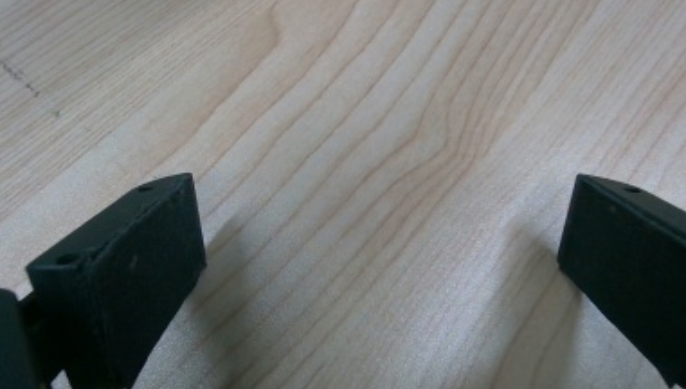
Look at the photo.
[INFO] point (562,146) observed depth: 0.110 metres
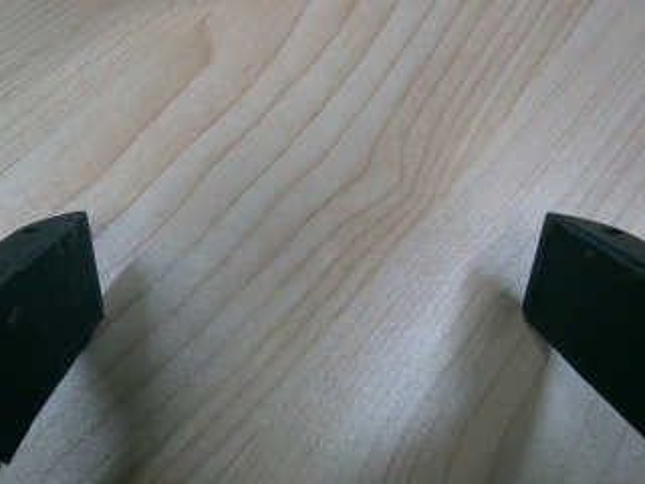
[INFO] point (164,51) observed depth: 0.120 metres
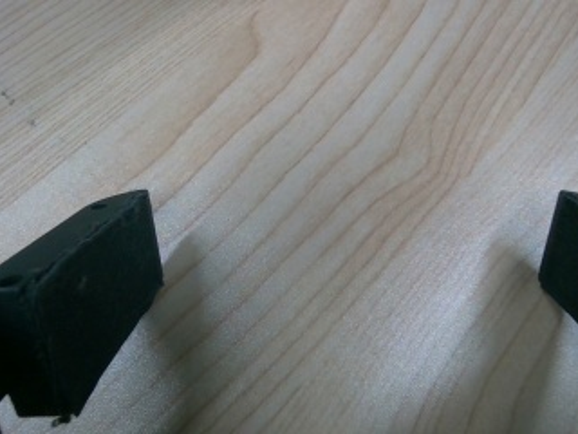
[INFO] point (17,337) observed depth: 0.055 metres
